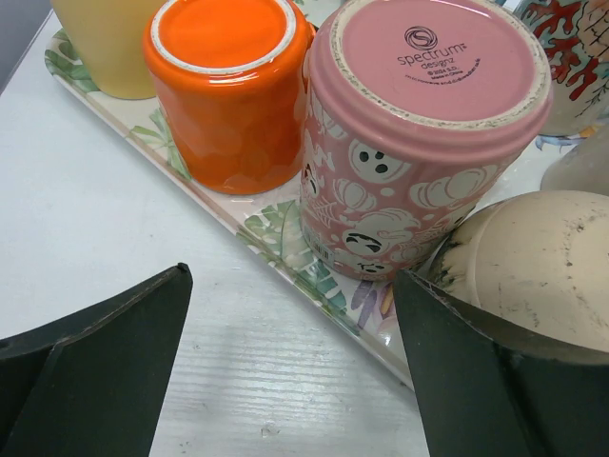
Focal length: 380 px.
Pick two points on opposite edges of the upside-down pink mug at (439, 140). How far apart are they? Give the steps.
Actual size ≈ 7.9 cm
Edge pixels: (304, 135), (527, 144)
Apparent size = √((527 − 304)² + (144 − 135)²) = 223 px
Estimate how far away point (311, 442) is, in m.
0.18
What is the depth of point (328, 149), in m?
0.14
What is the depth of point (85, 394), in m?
0.08
